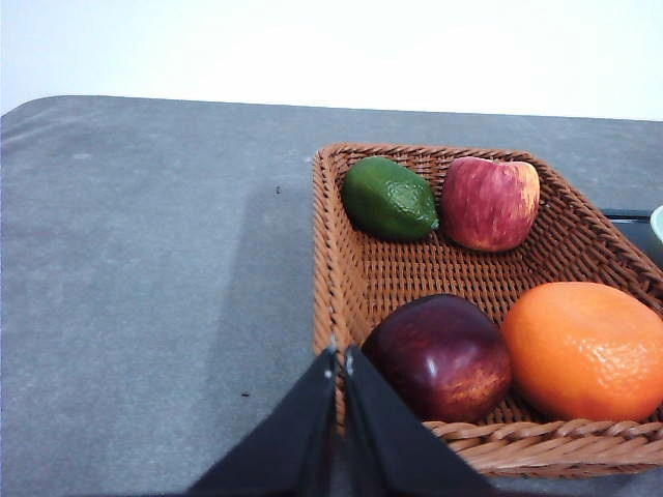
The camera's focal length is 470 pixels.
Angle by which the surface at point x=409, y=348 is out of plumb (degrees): 54
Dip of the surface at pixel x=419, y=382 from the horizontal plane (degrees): 54
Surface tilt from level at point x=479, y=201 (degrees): 71
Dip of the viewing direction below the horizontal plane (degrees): 33
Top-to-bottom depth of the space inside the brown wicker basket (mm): 55
